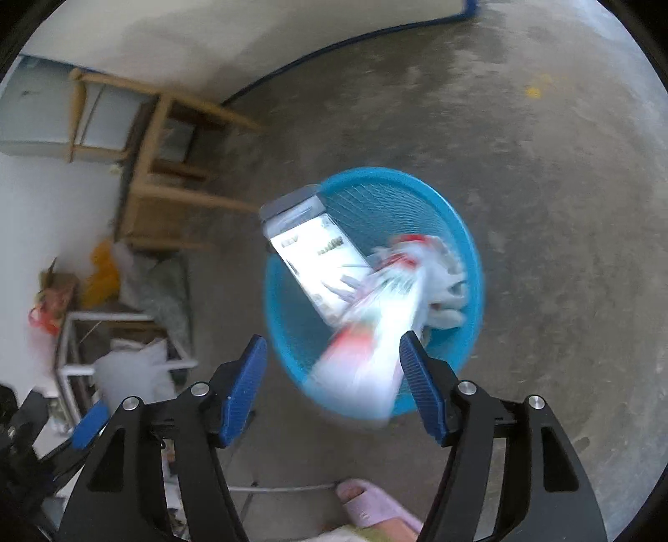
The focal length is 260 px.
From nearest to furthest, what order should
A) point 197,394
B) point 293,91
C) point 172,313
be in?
point 197,394
point 293,91
point 172,313

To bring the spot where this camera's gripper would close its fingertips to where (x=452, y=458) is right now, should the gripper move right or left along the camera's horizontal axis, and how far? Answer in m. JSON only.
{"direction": "right", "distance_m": 0.030}

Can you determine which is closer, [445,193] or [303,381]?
[303,381]

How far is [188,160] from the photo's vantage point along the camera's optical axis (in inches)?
50.07

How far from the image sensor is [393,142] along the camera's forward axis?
45.0 cm

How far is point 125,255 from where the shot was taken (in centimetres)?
102.6

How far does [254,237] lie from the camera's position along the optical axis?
2.407 feet

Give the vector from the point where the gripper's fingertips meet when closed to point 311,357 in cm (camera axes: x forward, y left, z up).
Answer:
(17.0, 2.4, -6.3)

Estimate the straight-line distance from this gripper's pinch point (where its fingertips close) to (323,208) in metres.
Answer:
0.187

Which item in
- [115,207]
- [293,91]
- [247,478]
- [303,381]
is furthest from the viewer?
[247,478]

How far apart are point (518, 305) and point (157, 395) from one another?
1822mm

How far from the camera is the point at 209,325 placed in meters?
0.919

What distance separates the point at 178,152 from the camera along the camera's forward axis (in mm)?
1236

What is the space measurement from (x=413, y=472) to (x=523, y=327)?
356mm

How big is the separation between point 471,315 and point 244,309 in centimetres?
69.4

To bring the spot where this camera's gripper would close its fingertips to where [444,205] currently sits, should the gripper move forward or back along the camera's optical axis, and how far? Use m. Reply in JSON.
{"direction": "forward", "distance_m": 0.054}

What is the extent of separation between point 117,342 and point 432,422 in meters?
1.740

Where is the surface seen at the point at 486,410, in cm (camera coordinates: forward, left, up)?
(6.0, -4.7, -4.1)

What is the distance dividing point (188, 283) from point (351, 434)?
996 mm

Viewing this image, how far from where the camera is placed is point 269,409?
0.666 metres

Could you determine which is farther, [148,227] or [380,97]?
[148,227]

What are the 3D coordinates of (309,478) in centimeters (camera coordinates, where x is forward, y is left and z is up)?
(56.2, 6.1, -58.0)

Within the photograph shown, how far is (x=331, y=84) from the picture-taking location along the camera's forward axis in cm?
56.9

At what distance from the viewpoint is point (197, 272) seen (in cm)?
102.3

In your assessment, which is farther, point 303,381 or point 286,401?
point 286,401

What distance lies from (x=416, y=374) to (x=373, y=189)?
200mm

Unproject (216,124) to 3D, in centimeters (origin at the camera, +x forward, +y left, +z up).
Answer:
(99.1, 54.7, 72.6)
